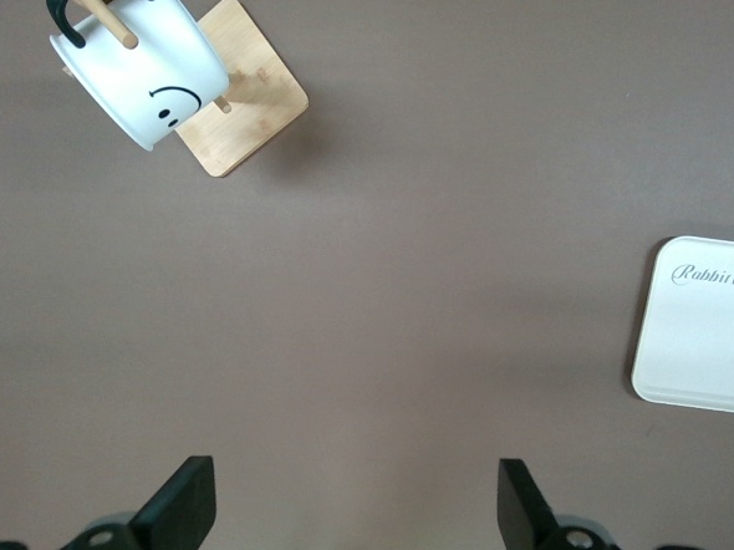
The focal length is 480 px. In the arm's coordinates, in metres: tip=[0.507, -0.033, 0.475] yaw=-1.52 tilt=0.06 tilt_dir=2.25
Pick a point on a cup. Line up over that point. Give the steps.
Cup: pixel (152, 85)
Spot straight below the gripper: (396, 304)
Offset right in the picture ≈ -0.159 m
Offset up in the picture ≈ 0.195 m
Picture right, in the arm's axes = (cos(yaw), sin(yaw)) = (cos(-1.52), sin(-1.52)) = (0.051, -0.999)
Picture up, in the arm's axes = (-sin(yaw), cos(yaw)) = (0.999, 0.051)
Move = offset right × picture right + offset up × picture up = -0.159 × (0.051, -0.999) + 0.195 × (0.999, 0.051) = (0.187, 0.169) m
New position = tip + move = (0.507, -0.033) + (0.187, 0.169) = (0.694, 0.136) m
Length of the move = √(0.187² + 0.169²) = 0.252 m
Lined up to begin with (within 0.02 m)? 0.252 ≥ 0.02, so no
